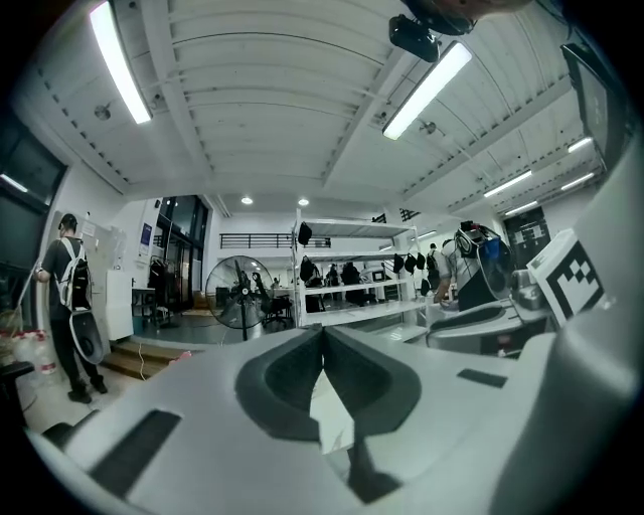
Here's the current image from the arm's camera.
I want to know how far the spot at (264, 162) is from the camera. 2025 mm
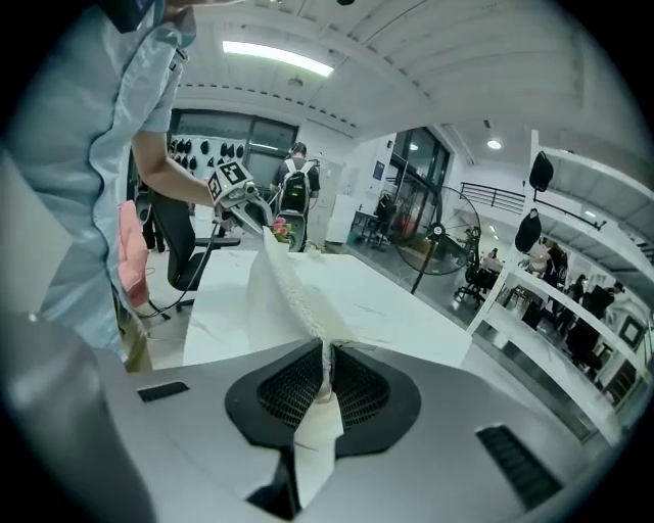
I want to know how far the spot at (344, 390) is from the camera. 84 mm
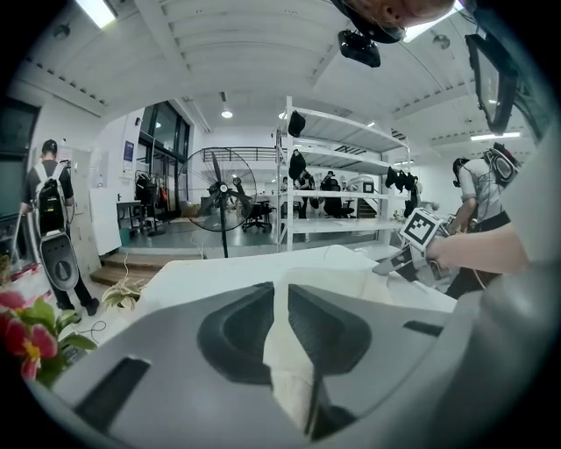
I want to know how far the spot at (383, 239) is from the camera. 2171 mm
